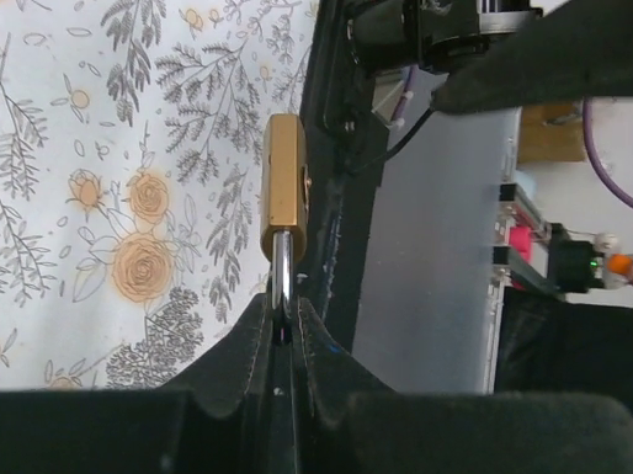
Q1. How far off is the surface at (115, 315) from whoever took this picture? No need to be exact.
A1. 26 cm.

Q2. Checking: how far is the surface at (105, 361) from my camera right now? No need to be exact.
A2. 26 cm.

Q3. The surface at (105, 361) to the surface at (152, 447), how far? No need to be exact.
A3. 25 cm.

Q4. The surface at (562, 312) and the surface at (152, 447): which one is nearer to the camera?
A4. The surface at (152, 447).

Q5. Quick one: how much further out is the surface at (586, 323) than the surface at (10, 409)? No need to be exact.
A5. 103 cm.

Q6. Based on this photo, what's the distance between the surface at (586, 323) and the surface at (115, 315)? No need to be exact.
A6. 107 cm.

